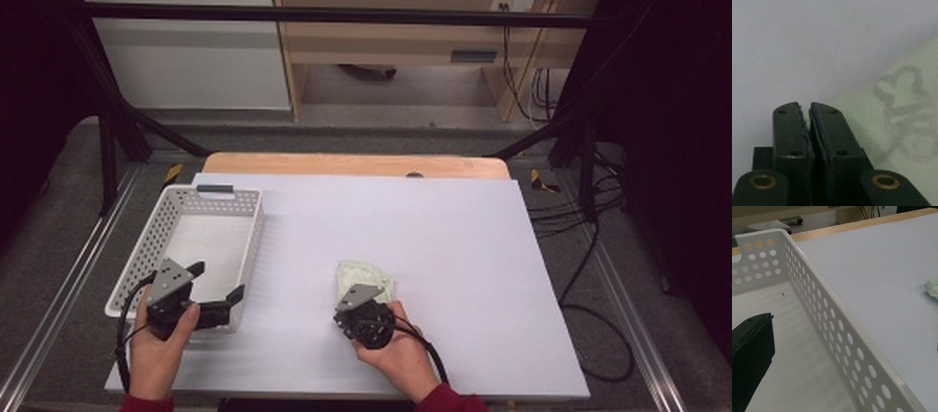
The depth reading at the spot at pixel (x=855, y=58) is 6 in.
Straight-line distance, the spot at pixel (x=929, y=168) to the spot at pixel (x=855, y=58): 2 in.
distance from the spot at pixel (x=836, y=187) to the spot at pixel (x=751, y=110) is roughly 2 in
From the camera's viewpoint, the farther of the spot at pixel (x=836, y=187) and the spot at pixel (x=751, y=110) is the spot at pixel (x=751, y=110).
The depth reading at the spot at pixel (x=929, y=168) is 4 in.
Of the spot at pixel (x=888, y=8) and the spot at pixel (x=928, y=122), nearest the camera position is the spot at pixel (x=928, y=122).
